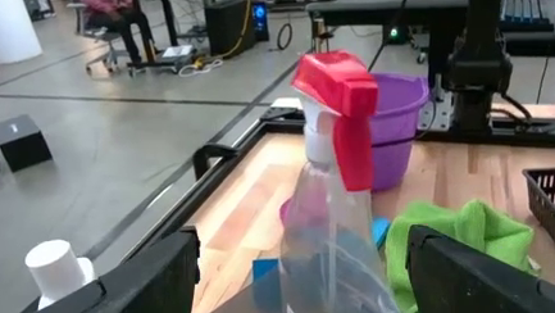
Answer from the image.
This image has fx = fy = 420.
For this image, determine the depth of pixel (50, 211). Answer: ~228cm
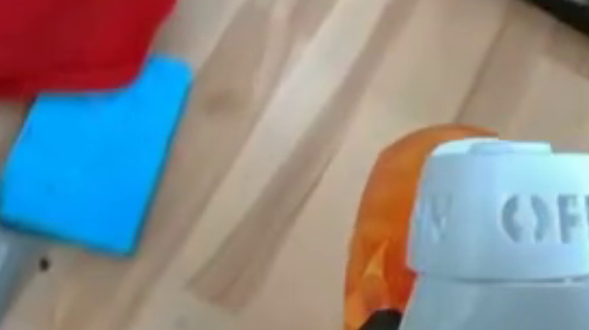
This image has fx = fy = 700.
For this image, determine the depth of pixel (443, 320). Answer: ~7cm
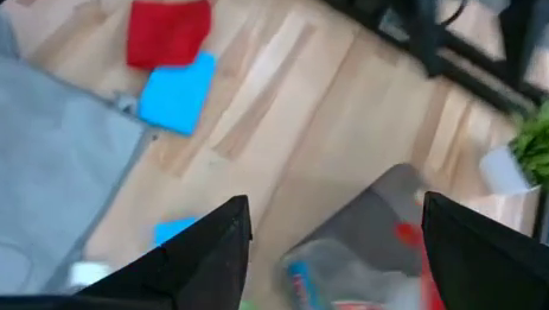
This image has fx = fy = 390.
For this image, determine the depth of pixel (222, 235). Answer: ~8cm
